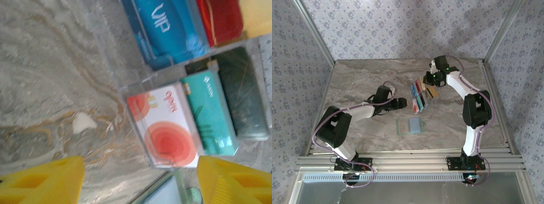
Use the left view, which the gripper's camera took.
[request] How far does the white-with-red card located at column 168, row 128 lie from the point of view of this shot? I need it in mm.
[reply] approx. 158 mm
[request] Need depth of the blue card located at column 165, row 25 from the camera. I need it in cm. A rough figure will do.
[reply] approx. 14 cm
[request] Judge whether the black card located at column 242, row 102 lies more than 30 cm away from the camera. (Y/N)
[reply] N
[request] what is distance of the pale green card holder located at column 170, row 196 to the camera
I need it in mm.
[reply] approx. 197 mm
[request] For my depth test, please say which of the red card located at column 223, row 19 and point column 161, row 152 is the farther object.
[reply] point column 161, row 152
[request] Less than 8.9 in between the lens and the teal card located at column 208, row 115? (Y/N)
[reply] Y
